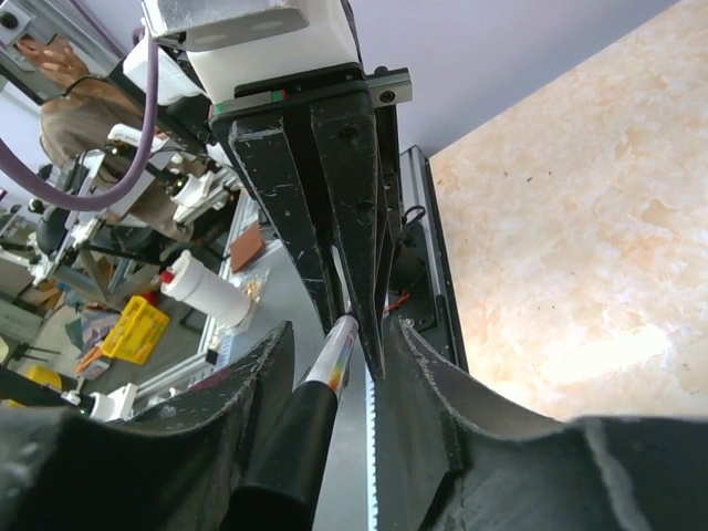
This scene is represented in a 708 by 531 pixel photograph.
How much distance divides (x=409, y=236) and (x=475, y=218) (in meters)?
0.106

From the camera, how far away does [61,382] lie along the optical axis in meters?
3.541

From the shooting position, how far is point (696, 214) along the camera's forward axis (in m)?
0.430

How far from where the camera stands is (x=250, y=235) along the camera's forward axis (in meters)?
1.072

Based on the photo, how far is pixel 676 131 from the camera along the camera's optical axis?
49.2 centimetres

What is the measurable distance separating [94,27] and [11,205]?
283.2 centimetres

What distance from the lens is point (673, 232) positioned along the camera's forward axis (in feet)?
1.427

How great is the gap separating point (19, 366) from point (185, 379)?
12.648 ft

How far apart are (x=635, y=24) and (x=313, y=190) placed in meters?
0.736

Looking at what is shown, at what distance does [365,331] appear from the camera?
0.630 feet

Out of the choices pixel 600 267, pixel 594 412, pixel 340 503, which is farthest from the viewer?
pixel 340 503

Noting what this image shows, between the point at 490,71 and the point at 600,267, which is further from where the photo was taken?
the point at 490,71

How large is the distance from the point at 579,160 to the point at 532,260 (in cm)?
15.5

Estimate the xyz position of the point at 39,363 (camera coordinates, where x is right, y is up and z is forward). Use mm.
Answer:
(-2764, -827, 3761)

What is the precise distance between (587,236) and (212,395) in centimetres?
51.2

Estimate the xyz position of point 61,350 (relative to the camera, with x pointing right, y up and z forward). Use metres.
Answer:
(-2.577, -0.713, 3.775)

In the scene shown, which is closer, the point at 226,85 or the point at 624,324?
the point at 226,85

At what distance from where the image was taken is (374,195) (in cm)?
17.4

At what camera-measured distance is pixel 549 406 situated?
42.5 centimetres

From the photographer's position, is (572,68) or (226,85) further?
(572,68)

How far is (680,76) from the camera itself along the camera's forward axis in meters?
0.527

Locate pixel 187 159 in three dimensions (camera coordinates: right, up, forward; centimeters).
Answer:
(-54.5, 35.8, 141.2)

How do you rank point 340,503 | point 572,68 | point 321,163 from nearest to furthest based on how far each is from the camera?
point 321,163 < point 340,503 < point 572,68
